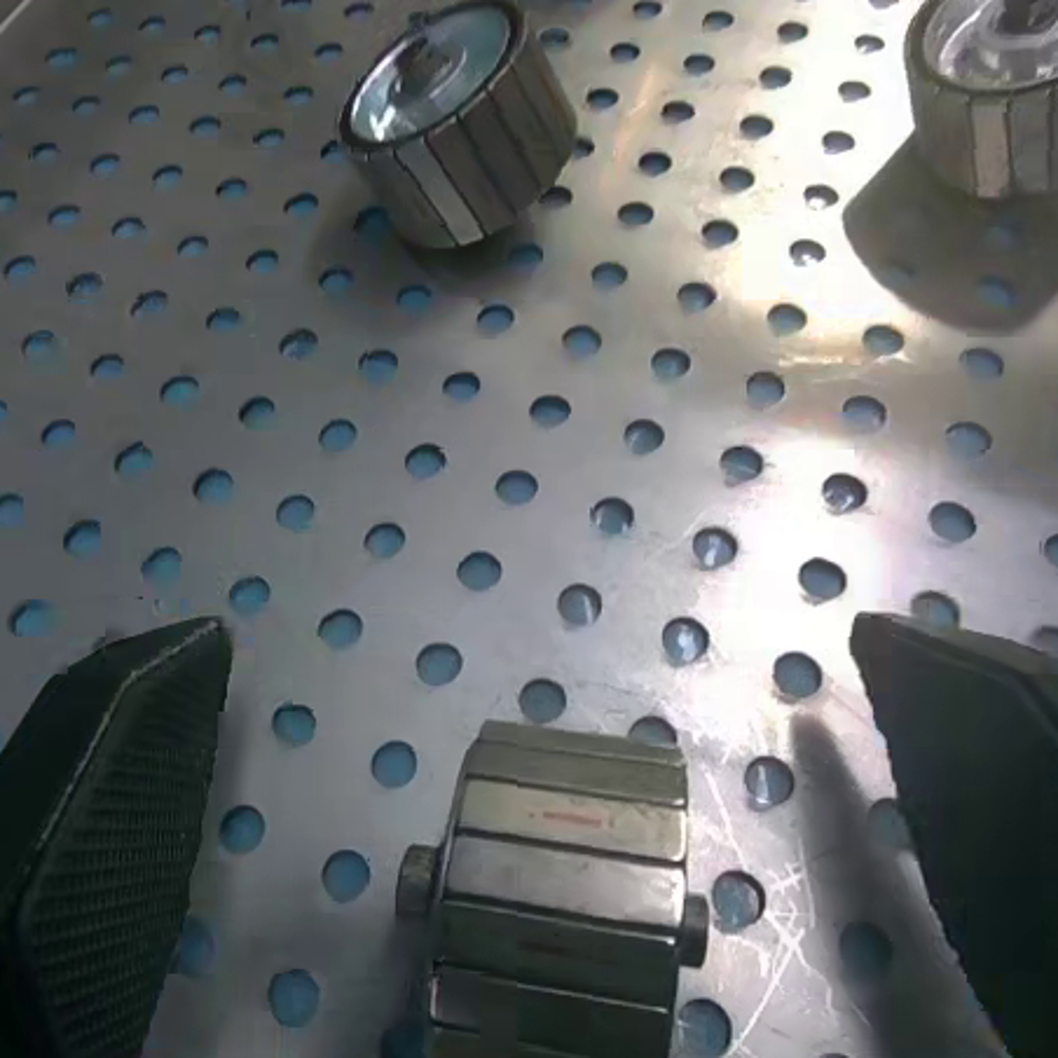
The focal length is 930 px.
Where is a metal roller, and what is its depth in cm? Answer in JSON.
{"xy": [459, 127], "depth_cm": 13.9}
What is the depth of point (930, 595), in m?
0.125
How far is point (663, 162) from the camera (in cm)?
17.4
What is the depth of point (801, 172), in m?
0.166
